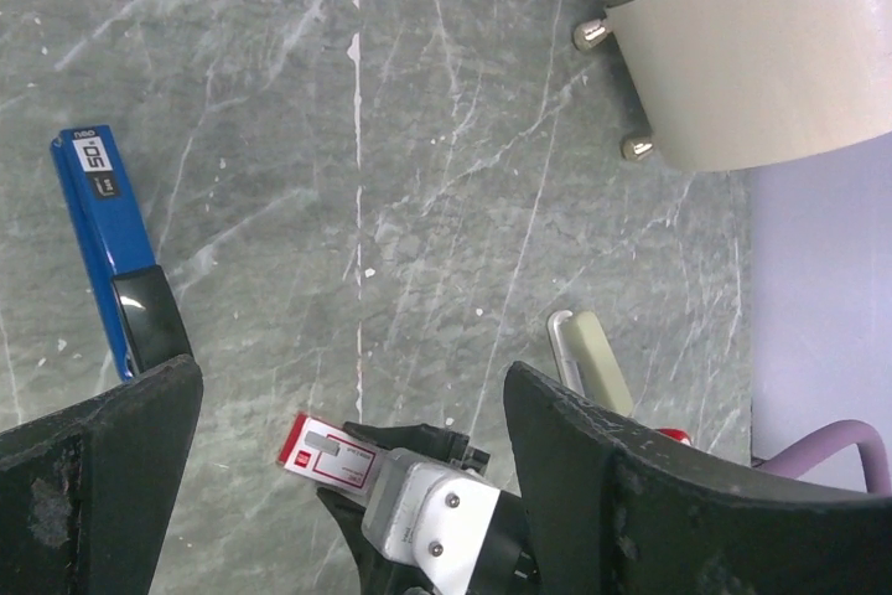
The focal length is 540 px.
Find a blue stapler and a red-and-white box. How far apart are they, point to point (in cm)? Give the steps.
Blue stapler: at (144, 329), depth ≈ 26.5 cm
Red-and-white box: at (323, 455), depth ≈ 36.6 cm
Gap across the image ≈ 12.2 cm
Depth gap = 36.6 - 26.5 = 10.1 cm
Straight-line distance = √(gap across the image² + depth gap²) = √(12.2² + 10.1²) = 15.8 cm
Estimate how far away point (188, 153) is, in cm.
33.3
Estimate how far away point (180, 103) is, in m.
0.329
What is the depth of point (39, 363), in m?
0.292
